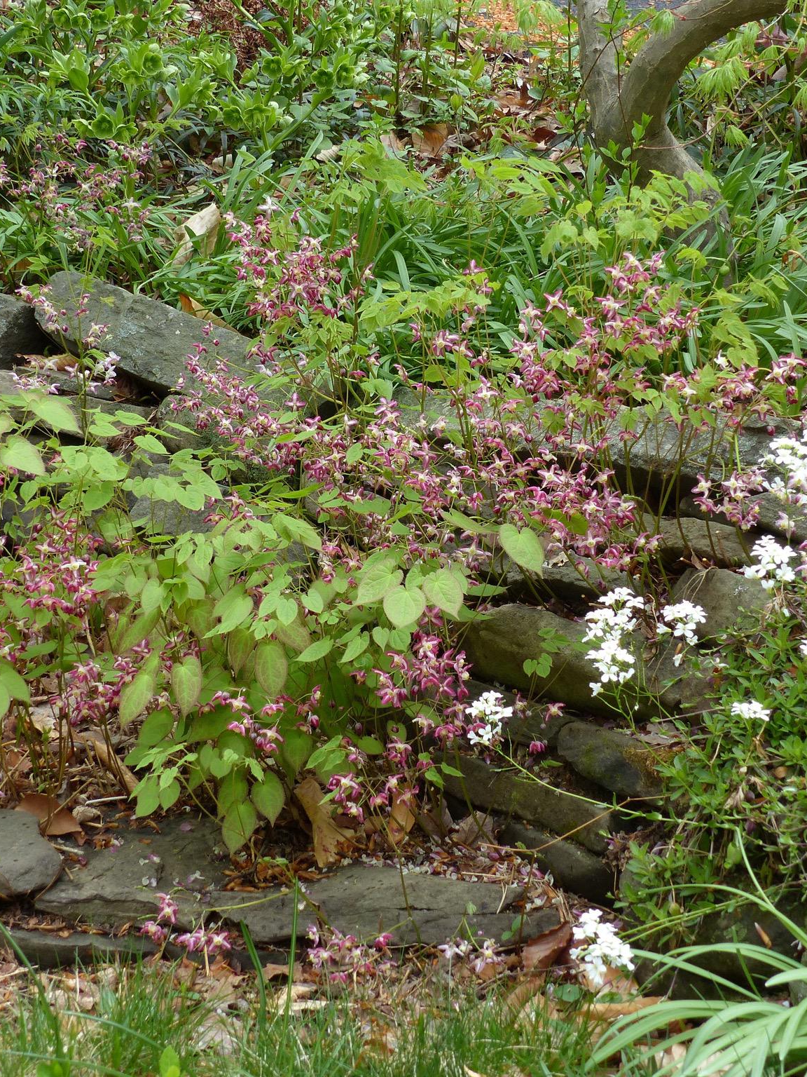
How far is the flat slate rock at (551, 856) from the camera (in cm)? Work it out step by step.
Endpoints: (500, 832), (613, 888)
Actual span ≈ 13.1 cm
Span in pixels = √((613 - 500)² + (888 - 832)²) = 126 px
Focal length ≈ 2440 px
Depth = focal length · actual span / span in pixels = 2440 · 13.1 / 126 = 253.7 cm
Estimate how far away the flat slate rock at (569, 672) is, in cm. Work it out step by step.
Endpoints: (464, 633), (707, 706)
Actual span ≈ 26.9 cm
Span in pixels = √((707 - 464)² + (706 - 633)²) = 254 px
Depth = focal length · actual span / span in pixels = 2440 · 26.9 / 254 = 258.4 cm
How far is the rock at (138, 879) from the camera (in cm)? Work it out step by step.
Endpoints: (56, 881), (224, 879)
Actual span ≈ 18.9 cm
Span in pixels = √((224 - 56)² + (881 - 879)²) = 168 px
Depth = focal length · actual span / span in pixels = 2440 · 18.9 / 168 = 274.5 cm
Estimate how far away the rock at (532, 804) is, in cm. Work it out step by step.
Endpoints: (453, 764), (618, 828)
Actual span ≈ 20.9 cm
Span in pixels = √((618 - 453)² + (828 - 764)²) = 177 px
Depth = focal length · actual span / span in pixels = 2440 · 20.9 / 177 = 288.1 cm
